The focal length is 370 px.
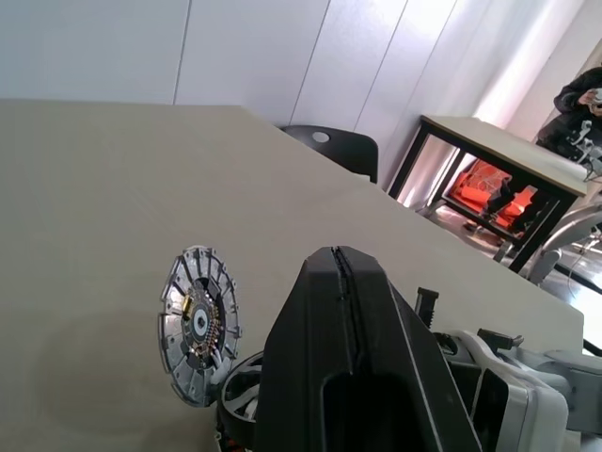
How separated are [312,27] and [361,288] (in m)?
0.919

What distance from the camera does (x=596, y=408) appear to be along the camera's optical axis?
0.271 metres

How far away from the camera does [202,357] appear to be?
0.206 m

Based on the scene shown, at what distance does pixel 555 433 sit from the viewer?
177 millimetres

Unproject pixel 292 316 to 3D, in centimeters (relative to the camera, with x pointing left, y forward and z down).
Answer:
(0.2, 7.0, 1.7)

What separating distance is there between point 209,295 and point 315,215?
0.306 metres

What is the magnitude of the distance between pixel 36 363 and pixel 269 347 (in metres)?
0.232

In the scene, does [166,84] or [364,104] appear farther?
[364,104]

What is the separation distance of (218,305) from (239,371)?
0.143 ft

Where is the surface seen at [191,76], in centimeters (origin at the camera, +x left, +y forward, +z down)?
(20.5, 69.2, -28.4)

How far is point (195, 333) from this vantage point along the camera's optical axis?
0.203 metres

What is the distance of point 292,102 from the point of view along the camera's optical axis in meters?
0.927

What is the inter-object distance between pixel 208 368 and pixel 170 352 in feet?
0.125

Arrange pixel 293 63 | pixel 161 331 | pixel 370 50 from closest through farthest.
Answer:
pixel 161 331
pixel 293 63
pixel 370 50

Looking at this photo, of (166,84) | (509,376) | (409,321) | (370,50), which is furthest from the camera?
(370,50)

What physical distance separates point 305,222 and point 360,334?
0.423 meters

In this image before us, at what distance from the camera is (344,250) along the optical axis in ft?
0.299

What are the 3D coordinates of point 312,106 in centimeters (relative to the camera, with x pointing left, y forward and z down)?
(-3.3, 98.8, -32.2)

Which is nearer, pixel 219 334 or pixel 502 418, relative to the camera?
pixel 502 418

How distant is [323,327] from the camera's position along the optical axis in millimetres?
65

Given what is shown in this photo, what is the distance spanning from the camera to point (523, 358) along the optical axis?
0.268 metres

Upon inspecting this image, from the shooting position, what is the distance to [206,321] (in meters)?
0.216

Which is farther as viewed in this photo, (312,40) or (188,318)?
(312,40)
